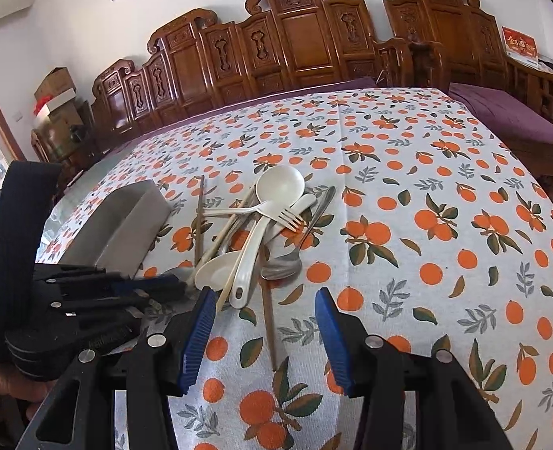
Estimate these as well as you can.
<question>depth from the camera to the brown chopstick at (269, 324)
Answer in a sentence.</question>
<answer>In camera coordinates, the brown chopstick at (269, 324) has a depth of 7.1in.</answer>
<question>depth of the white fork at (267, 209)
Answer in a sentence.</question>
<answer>In camera coordinates, the white fork at (267, 209) has a depth of 10.0in.</answer>
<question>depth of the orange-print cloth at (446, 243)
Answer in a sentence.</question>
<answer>In camera coordinates, the orange-print cloth at (446, 243) has a depth of 7.2in.</answer>
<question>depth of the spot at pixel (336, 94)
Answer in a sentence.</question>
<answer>In camera coordinates, the spot at pixel (336, 94) has a depth of 22.1in.</answer>
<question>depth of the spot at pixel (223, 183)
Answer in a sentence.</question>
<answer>In camera coordinates, the spot at pixel (223, 183) has a depth of 14.0in.</answer>
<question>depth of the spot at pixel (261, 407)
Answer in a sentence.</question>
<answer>In camera coordinates, the spot at pixel (261, 407) has a depth of 5.2in.</answer>
